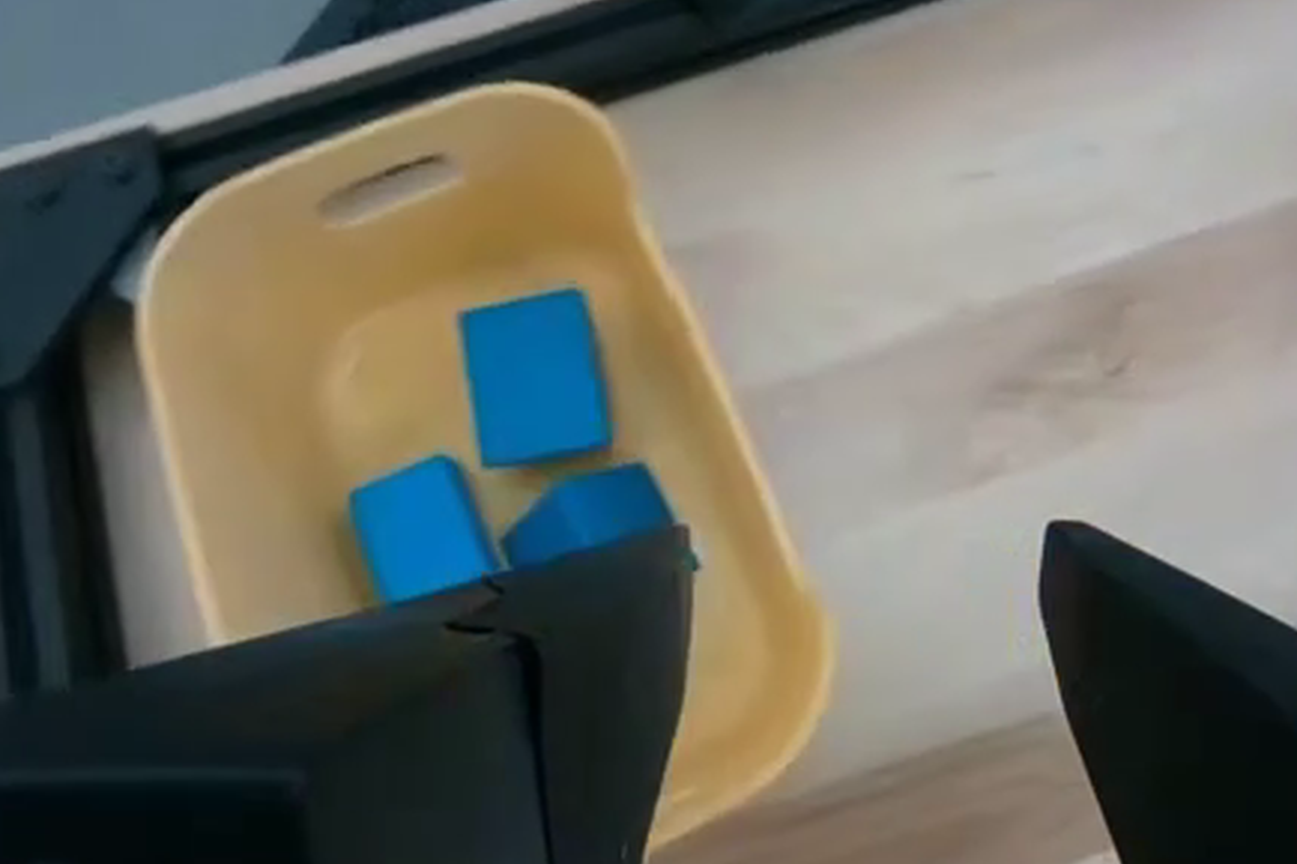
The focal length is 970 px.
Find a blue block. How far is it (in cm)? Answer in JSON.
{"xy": [533, 363], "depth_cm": 23.7}
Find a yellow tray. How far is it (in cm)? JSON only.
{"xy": [458, 210], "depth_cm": 23.9}
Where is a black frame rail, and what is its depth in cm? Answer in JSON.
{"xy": [28, 231], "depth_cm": 24.0}
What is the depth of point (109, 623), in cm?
23.2
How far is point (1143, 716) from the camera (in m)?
0.08
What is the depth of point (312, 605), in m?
0.21
